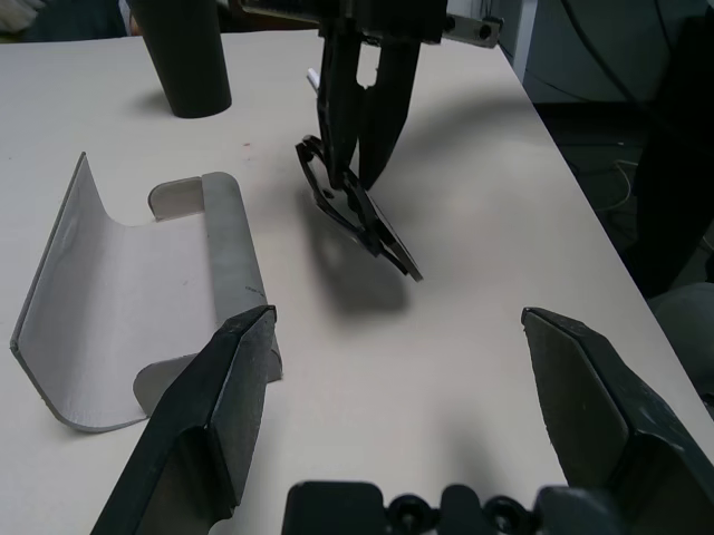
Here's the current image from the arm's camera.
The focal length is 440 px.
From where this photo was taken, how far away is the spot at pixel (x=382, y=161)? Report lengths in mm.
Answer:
217 millimeters
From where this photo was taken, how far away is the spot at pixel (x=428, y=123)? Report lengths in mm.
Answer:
372 millimeters
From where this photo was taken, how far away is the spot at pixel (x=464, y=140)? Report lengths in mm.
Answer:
342 millimeters
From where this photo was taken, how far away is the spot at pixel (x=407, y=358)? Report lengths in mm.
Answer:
188 millimeters
